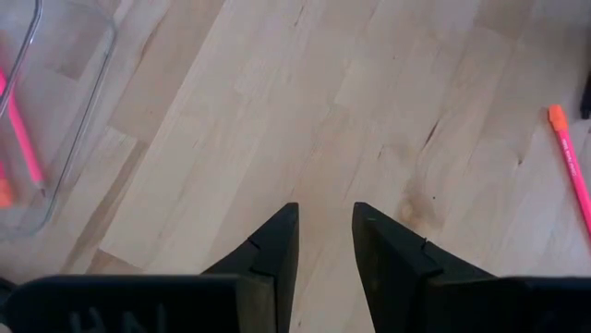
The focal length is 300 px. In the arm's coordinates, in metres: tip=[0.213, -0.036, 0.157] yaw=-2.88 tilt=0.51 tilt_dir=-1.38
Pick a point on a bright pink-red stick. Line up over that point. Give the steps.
Bright pink-red stick: pixel (559, 121)
Where the gripper would land: (302, 218)
Gap right in the image: about 0.248 m
Gap up in the image: about 0.092 m
Image right, in the arm's axes = (cos(yaw), sin(yaw)) = (cos(-2.88), sin(-2.88)) = (-0.966, -0.259)
Image up, in the arm's axes = (-sin(yaw), cos(yaw)) = (0.259, -0.966)
Move = gap right * image right + gap up * image up = 0.248 * (-0.966, -0.259) + 0.092 * (0.259, -0.966) = (-0.216, -0.153) m
Target = tip + move = (0.213, -0.036) + (-0.216, -0.153) = (-0.003, -0.189) m
Distance to move = sqrt((-0.216)^2 + (-0.153)^2) = 0.265 m
Lined up to begin with (within 0.02 m)? 0.265 >= 0.02, so no
